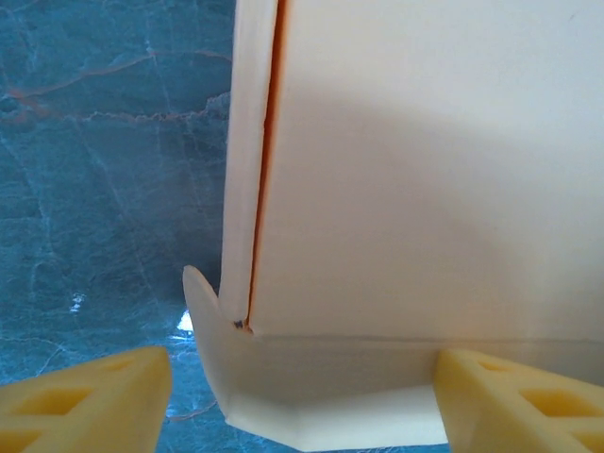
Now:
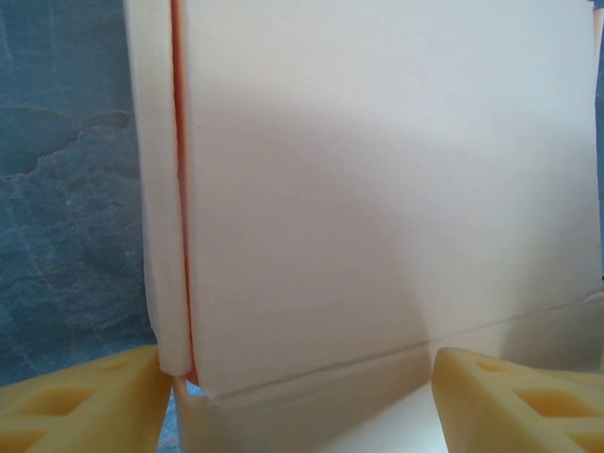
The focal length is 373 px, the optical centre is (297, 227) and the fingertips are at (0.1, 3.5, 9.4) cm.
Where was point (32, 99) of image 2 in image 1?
[208, 45]
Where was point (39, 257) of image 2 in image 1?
[199, 188]
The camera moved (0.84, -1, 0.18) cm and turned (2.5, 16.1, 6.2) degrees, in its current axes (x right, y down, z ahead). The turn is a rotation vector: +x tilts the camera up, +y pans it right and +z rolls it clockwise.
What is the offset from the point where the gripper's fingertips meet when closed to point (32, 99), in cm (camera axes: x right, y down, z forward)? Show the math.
In image 1: (208, 45)
Lens distortion: small
With the camera's turn undone = (208, 45) rotated by (-2.5, -16.1, -6.2) degrees = (68, 61)
Parallax in y = 61 - 99 = -38 px
Pixels from centre = 61 - 227 = -166 px
Depth = (focal length × move down - pixels from centre × move ahead) / parallax = (373 × (-1) - (-166) × 0.18) / (-38) = (-373 - (-29.88)) / (-38) = -343.12 / (-38) = 9.0 cm
Right of the camera = (x - centre x) × depth / focal length = (32 - 297) × 9.0 / 373 = -6.4 cm
Down from the camera = (y - centre y) × depth / focal length = (99 - 227) × 9.0 / 373 = -3.1 cm
Offset = (right, down, depth) - fingertips = (-6.4, -3.1, 9.0) - (0.1, 3.5, 9.4) = (-6.5, -6.6, -0.4) cm
Would the fingertips close on that exact spot? no
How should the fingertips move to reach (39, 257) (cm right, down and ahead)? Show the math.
In image 1: (199, 188)
Lens distortion: small
With the camera's turn undone = (199, 188) rotated by (-2.5, -16.1, -6.2) degrees = (72, 219)
Parallax in y = 219 - 257 = -38 px
Pixels from centre = 219 - 227 = -8 px
Depth = (focal length × move down - pixels from centre × move ahead) / parallax = (373 × (-1) - (-8) × 0.18) / (-38) = (-373 - (-1.44)) / (-38) = -371.56 / (-38) = 9.8 cm
Right of the camera = (x - centre x) × depth / focal length = (39 - 297) × 9.8 / 373 = -6.8 cm
Down from the camera = (y - centre y) × depth / focal length = (257 - 227) × 9.8 / 373 = 0.8 cm
Offset = (right, down, depth) - fingertips = (-6.8, 0.8, 9.8) - (0.1, 3.5, 9.4) = (-6.9, -2.7, 0.4) cm
Would the fingertips close on that exact spot? no
